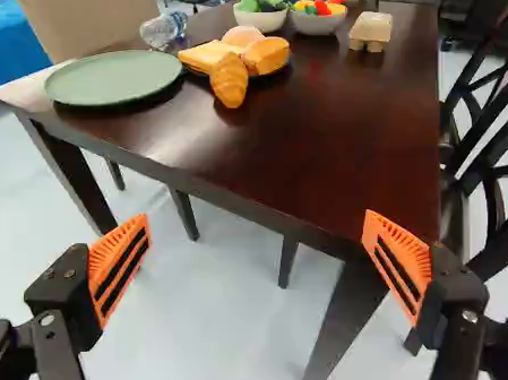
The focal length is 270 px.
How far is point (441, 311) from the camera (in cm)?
10.8
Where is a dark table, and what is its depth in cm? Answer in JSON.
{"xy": [302, 156], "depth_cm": 36.4}
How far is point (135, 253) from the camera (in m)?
0.159
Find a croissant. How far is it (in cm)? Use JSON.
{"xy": [229, 80], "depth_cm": 45.3}
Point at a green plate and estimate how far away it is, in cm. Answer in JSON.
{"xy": [112, 78], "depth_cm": 54.7}
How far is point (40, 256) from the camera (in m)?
1.023
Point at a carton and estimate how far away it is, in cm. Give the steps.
Pixel: (371, 33)
Endpoints: (350, 30), (390, 33)
Size in pixels = √((390 − 350)² + (33 − 30)²) = 40 px
True size ≈ 9.2 cm
Distance from the camera = focal length × true size / size in pixels = 270 × 9.2 / 40 = 62.1 cm
